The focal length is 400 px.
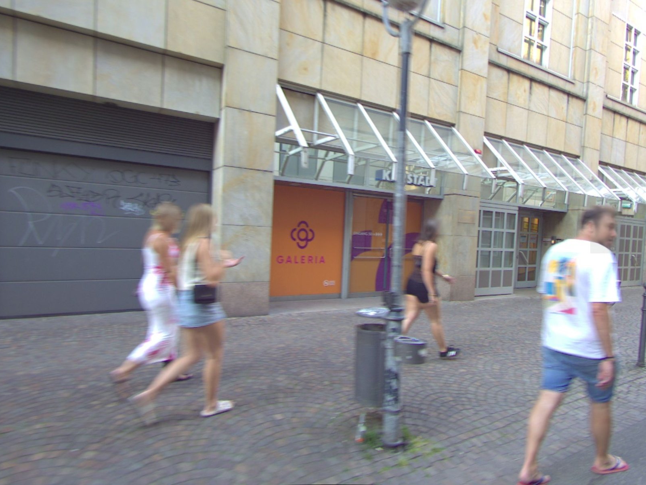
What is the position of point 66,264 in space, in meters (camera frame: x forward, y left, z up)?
(6.07, 3.82, -0.32)

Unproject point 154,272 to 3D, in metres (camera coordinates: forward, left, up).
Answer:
(3.19, 1.33, -0.23)

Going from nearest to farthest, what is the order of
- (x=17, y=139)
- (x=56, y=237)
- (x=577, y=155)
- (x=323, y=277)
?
1. (x=17, y=139)
2. (x=56, y=237)
3. (x=323, y=277)
4. (x=577, y=155)

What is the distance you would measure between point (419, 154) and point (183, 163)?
4161 millimetres

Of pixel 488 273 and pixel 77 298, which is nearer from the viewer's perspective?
pixel 77 298

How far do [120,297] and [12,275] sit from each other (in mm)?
3245

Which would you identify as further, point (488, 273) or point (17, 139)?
point (488, 273)

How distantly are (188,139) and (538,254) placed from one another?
5781 mm

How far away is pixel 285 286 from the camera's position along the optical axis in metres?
8.14

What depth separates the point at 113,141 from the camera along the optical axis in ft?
20.3

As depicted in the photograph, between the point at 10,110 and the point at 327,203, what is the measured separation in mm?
5343

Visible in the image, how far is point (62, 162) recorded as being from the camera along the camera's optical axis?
600cm

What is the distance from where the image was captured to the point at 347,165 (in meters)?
6.28

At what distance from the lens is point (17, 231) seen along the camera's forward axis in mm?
5749

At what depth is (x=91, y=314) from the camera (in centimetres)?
611

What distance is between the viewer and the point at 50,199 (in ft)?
19.4

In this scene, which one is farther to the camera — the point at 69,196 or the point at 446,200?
the point at 446,200

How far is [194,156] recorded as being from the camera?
266 inches

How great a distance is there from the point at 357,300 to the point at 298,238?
187 centimetres

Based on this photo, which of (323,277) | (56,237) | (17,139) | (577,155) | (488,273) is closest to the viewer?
(17,139)

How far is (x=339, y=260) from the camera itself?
877 cm

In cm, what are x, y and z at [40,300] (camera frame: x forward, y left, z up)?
(593, 412, -82)

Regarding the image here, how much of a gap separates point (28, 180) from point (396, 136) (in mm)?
5555
